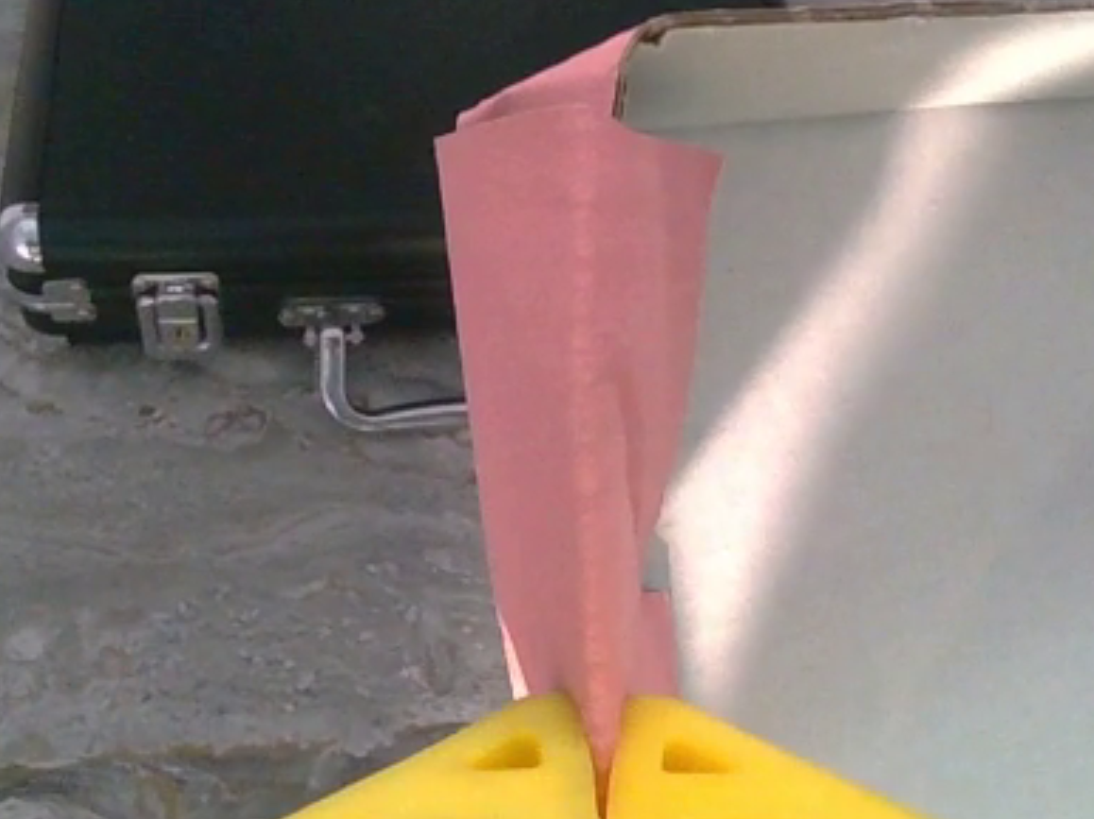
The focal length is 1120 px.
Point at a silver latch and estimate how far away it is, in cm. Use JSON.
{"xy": [177, 304], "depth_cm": 35.6}
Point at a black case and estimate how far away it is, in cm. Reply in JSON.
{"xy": [259, 38], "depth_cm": 39.7}
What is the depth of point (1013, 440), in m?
0.129
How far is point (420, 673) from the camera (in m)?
0.347
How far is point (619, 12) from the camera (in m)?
0.443
